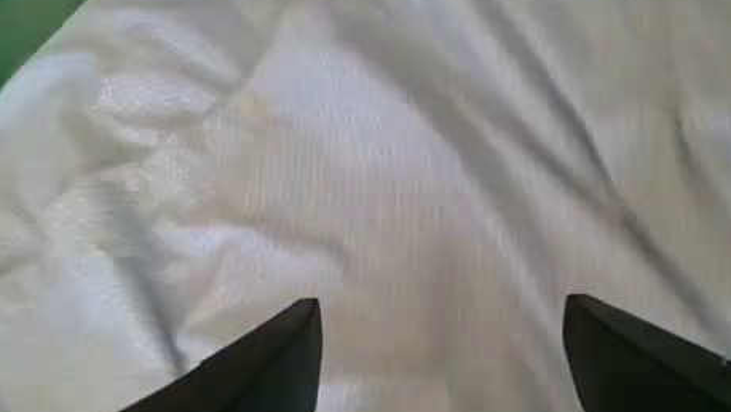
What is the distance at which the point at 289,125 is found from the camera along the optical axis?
0.30 m

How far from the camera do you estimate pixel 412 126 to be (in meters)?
0.26

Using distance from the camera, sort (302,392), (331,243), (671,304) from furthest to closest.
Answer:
1. (331,243)
2. (671,304)
3. (302,392)

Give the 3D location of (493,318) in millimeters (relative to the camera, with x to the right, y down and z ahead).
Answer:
(54, 48, 213)

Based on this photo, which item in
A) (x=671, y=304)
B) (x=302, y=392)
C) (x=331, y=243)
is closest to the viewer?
(x=302, y=392)

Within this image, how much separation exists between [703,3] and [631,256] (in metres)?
0.12

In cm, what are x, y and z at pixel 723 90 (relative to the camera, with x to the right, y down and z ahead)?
(14.3, -4.6, 20.0)

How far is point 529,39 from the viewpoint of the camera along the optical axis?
0.819 feet

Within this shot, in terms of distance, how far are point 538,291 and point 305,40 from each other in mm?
199

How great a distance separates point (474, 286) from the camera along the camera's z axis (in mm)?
221

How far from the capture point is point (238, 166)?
0.30m

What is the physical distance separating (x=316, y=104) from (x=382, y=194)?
0.07 m

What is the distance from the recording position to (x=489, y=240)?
22.5 centimetres

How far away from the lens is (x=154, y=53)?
37.4 cm

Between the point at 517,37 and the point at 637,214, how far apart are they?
0.10m

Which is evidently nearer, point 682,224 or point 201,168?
point 682,224

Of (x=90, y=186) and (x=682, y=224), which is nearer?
(x=682, y=224)

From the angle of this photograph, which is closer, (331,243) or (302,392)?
(302,392)

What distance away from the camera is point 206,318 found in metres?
0.28

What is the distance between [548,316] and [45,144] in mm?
378

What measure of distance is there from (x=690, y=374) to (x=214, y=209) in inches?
10.62

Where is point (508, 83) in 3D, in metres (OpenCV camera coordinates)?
(0.068, -0.058, 0.247)

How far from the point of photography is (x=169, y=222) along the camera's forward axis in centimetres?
31.5
